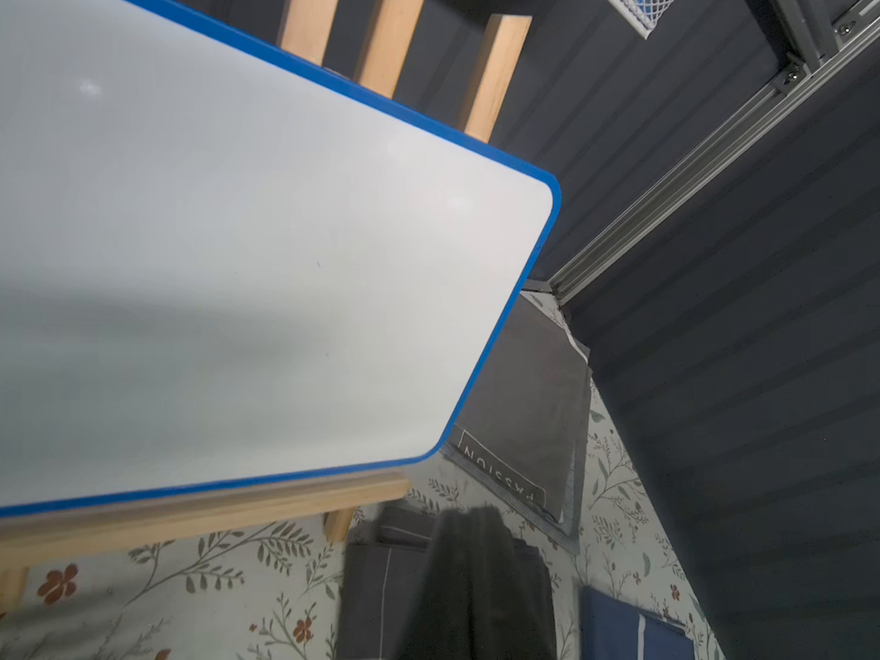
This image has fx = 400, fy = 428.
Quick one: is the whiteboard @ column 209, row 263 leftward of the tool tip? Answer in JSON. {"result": true}
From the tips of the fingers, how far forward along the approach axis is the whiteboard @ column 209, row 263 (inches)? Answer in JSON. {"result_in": 3.5}
